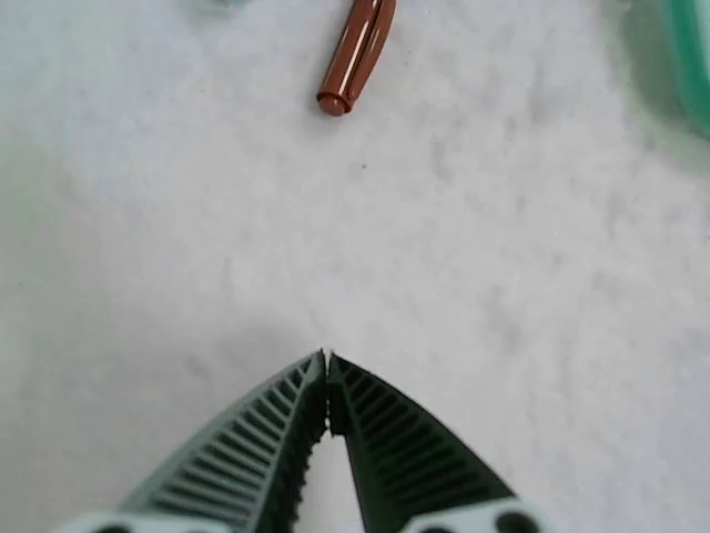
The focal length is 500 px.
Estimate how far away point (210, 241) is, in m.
0.150
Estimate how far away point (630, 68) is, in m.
0.157
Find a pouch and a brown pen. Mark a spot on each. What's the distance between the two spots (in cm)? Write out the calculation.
Pouch: pixel (695, 57), depth ≈ 14.8 cm
Brown pen: pixel (355, 57), depth ≈ 15.3 cm
Difference across the image ≈ 10.1 cm
Depth difference = 15.3 - 14.8 = 0.5 cm
Total distance = √(difference across the image² + depth difference²) = √(10.1² + 0.5²) = 10.1 cm
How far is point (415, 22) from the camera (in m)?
0.162
